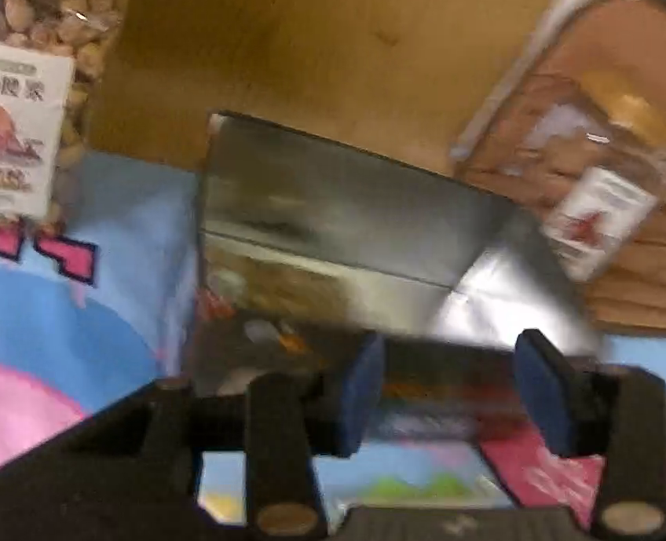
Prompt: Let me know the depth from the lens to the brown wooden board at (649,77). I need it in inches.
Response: Roughly 16.2 inches.

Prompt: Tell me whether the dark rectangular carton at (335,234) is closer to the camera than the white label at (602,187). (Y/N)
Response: Y.

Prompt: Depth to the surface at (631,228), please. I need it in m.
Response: Roughly 0.390 meters.

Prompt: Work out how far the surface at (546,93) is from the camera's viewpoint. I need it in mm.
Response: Roughly 415 millimeters.

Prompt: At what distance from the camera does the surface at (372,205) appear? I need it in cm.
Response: Roughly 29.9 centimeters.

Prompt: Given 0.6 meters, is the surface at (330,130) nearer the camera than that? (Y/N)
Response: Y.

